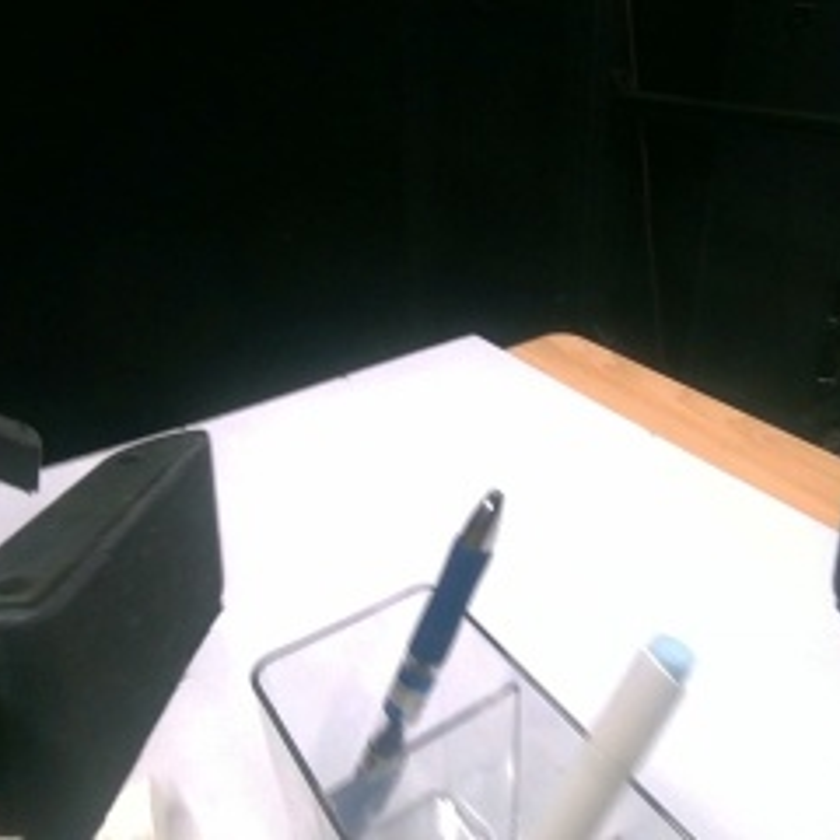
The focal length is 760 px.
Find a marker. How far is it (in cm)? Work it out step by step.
Location: (642, 705)
Opposite edges: (593, 732), (641, 761)
Span in the image = sqrt((641 - 593)^2 + (761 - 732)^2) = 56 px
Physical span ≈ 1.2 cm
Distance from the camera = focal length * physical span / span in the image = 760 * 1.2 / 56 = 16.3 cm
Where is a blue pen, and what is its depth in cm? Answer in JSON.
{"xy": [358, 796], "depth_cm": 18.0}
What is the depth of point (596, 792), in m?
0.173
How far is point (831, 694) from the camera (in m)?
0.313
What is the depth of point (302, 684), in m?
0.213
